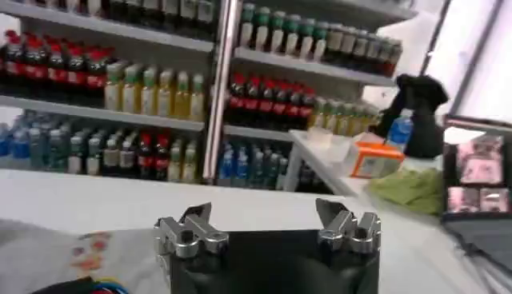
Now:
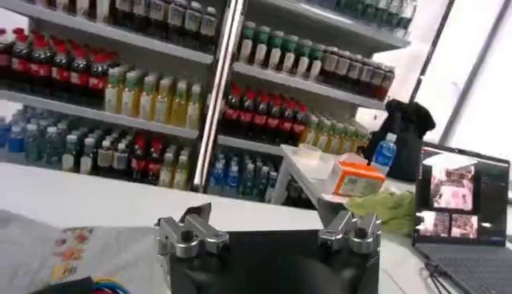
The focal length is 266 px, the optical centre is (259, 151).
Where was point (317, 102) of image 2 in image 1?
[323, 84]
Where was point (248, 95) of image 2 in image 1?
[251, 82]
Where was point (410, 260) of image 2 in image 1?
[441, 239]
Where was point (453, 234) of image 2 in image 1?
[483, 209]
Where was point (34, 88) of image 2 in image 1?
[31, 91]
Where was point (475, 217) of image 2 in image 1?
[506, 190]
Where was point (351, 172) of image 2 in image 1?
[369, 153]
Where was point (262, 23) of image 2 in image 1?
[261, 4]
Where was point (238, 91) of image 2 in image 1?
[241, 78]
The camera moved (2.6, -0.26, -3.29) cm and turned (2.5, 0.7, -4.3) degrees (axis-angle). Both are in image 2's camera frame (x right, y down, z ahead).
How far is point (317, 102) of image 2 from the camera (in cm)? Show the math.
Match in image 1: (323, 84)
Lens distortion: small
Corrected for the turn = (323, 84) rotated by (-2.5, -0.7, 4.3) degrees = (323, 101)
Disparity in x = 323 - 317 = 6 px, too small to triangulate
Estimated depth: about 170.4 cm
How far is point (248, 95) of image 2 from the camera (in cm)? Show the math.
Match in image 1: (251, 82)
Lens distortion: small
Corrected for the turn = (251, 82) rotated by (-2.5, -0.7, 4.3) degrees = (253, 94)
Disparity in x = 253 - 248 = 5 px, too small to triangulate
Estimated depth: about 131.5 cm
